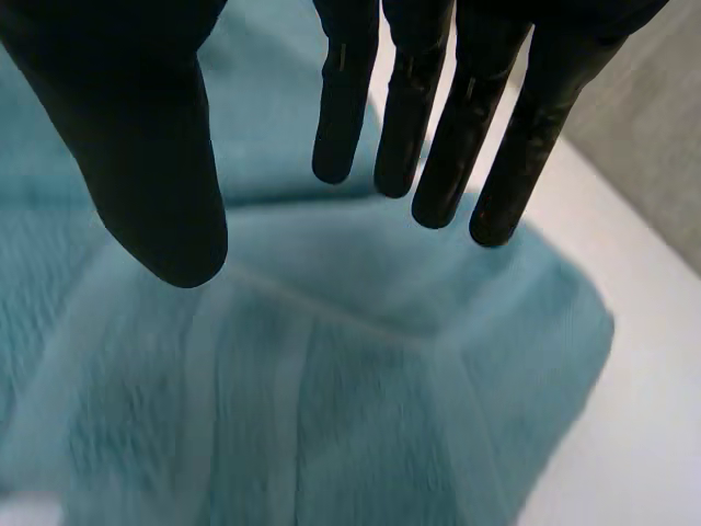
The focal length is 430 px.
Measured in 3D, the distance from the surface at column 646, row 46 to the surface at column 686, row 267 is 26 cm.
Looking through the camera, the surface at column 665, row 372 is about 37 cm away.
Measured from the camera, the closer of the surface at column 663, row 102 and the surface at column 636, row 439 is the surface at column 636, row 439.
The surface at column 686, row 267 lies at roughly 50 cm from the camera.
